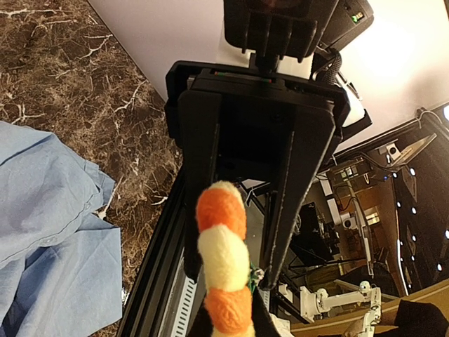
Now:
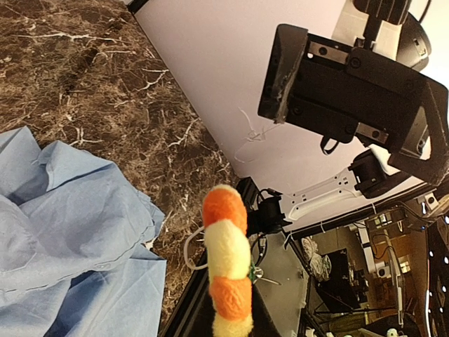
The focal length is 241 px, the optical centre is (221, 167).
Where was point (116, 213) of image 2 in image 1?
[56, 184]
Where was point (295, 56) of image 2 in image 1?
moved
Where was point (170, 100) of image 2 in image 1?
[115, 65]
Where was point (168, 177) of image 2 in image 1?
[116, 143]
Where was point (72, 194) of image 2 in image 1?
[13, 171]
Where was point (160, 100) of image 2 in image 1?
[104, 66]
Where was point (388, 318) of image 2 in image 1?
[361, 268]
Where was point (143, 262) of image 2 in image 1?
[96, 232]
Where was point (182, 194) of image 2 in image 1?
[132, 159]
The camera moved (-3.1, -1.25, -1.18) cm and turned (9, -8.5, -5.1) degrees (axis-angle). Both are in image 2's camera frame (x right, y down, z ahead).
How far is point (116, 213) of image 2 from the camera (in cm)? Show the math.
Match in image 1: (56, 184)
Lens distortion: too large to triangulate
Depth by eye ≈ 26.0 cm
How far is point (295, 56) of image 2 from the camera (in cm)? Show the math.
Match in image 1: it moved, so can't triangulate
Depth by eye ≈ 11.9 cm
